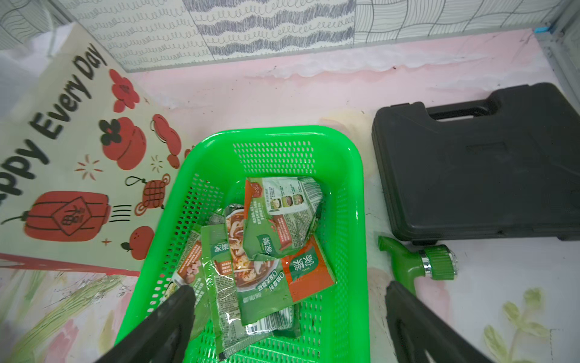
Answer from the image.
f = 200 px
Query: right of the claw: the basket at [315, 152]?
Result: yes
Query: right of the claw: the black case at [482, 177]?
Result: yes
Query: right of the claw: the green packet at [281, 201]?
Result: no
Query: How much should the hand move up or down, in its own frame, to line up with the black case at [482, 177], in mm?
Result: down by 21 millimeters
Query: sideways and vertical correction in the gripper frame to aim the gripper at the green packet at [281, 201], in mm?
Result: left by 12 millimeters, down by 81 millimeters
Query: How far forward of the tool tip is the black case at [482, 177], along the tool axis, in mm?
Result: around 157 millimeters
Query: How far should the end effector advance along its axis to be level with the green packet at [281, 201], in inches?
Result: around 7.9 inches
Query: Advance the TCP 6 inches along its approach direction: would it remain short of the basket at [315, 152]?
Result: yes
